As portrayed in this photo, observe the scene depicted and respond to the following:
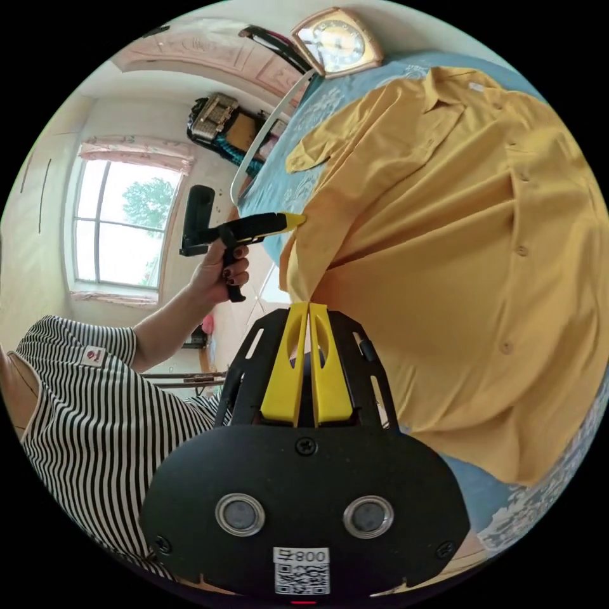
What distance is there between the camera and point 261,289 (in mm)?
1623

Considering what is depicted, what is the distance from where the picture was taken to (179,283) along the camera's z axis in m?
2.498

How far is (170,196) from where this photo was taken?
1754 millimetres

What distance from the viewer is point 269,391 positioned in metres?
0.066

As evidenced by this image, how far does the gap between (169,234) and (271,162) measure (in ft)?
7.809

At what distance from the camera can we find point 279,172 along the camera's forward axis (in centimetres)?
52.0

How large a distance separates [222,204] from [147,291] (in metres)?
1.933

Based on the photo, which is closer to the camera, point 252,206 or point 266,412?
point 266,412

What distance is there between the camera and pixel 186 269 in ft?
7.993

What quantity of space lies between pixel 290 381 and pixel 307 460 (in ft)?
0.109

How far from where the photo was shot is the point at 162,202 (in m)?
1.746

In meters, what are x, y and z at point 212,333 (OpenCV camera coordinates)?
(-1.560, 0.412, 2.658)

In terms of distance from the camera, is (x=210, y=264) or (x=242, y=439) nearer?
(x=242, y=439)

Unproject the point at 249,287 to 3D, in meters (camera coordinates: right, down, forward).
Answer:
(-0.615, -0.225, 1.826)

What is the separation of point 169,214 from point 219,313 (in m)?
1.681

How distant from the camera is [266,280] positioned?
1.577 metres

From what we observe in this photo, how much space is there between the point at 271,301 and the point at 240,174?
3.296 feet

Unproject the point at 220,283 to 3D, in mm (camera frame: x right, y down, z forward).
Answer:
(-135, -40, 254)

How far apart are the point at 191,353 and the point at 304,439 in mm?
3557

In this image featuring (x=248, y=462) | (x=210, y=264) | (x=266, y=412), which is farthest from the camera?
(x=210, y=264)

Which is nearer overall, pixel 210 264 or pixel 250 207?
pixel 210 264

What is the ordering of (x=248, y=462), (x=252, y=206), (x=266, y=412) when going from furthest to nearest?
(x=252, y=206) > (x=266, y=412) > (x=248, y=462)

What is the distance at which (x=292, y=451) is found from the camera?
42 millimetres
